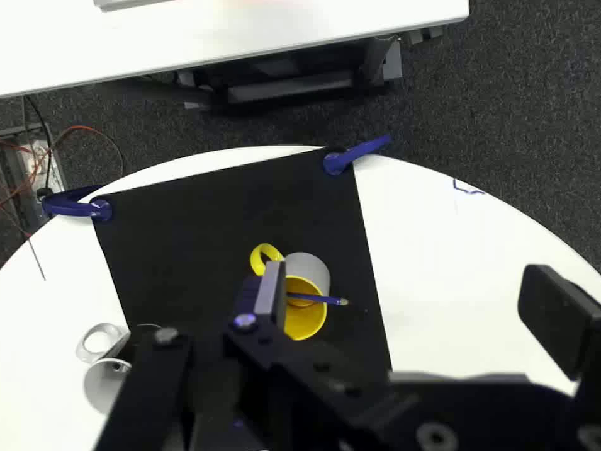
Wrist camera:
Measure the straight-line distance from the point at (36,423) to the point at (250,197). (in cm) 52.3 cm
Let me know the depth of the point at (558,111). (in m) 1.195 m
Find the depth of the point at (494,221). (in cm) 54.2 cm
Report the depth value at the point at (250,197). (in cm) 58.0 cm
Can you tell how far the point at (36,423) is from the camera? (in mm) 714 mm
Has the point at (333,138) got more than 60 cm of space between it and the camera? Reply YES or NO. YES
